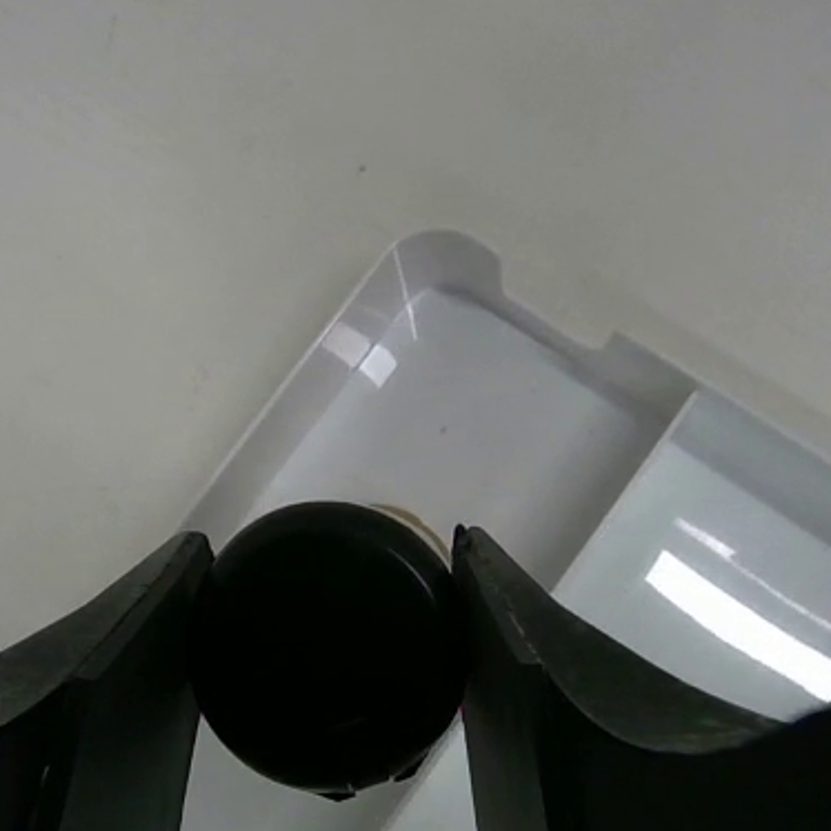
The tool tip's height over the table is 90 mm.
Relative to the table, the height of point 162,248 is 0 mm.
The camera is 238 mm above the table.
